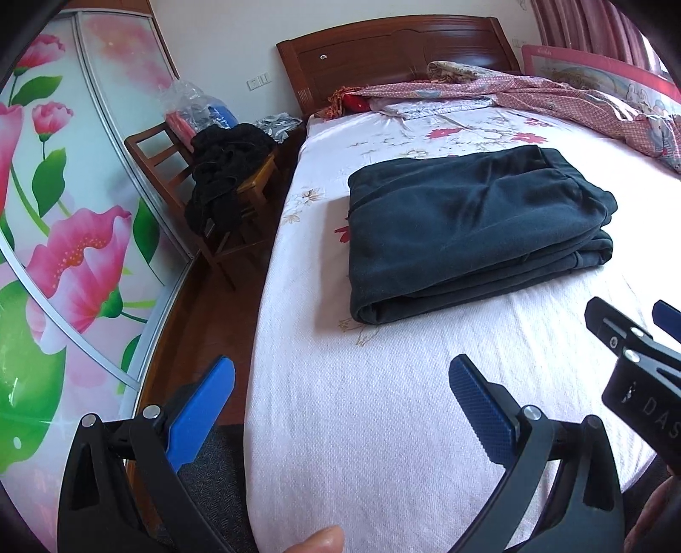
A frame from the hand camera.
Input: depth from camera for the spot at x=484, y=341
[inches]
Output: 6.9 in or so.
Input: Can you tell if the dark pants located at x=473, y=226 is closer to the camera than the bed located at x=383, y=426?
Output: no
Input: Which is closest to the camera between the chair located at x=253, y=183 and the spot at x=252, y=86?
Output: That would be the chair located at x=253, y=183.
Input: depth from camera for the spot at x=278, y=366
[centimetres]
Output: 21.5 cm, roughly.
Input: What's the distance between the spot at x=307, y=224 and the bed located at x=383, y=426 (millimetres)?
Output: Just about 295 mm.
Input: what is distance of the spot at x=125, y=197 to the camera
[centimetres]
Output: Approximately 87.1 cm.
